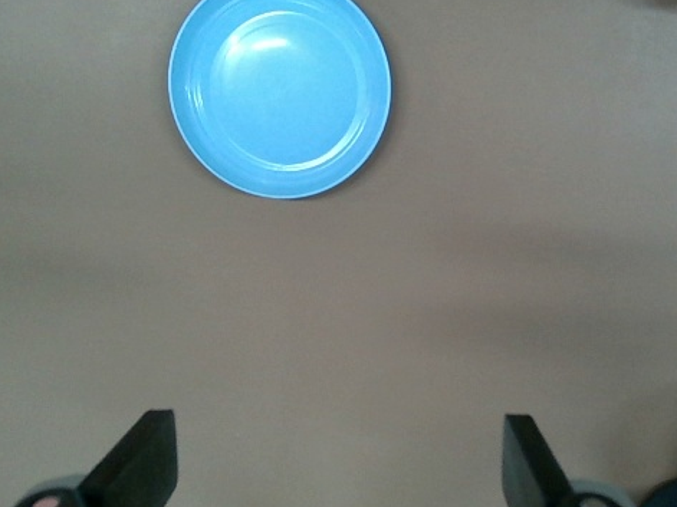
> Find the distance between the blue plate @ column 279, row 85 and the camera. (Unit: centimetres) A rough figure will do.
The blue plate @ column 279, row 85 appears at a camera distance of 51 centimetres.
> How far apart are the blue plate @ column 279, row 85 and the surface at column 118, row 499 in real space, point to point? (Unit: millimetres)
The estimated distance from the surface at column 118, row 499 to the blue plate @ column 279, row 85 is 440 millimetres.
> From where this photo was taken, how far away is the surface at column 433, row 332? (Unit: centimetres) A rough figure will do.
In this image, the depth of the surface at column 433, row 332 is roughly 58 centimetres.
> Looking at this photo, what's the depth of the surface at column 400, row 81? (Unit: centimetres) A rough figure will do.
The distance between the lens and the surface at column 400, row 81 is 51 centimetres.
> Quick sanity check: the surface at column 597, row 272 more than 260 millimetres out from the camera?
yes
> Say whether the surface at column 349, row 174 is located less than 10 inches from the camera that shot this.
no
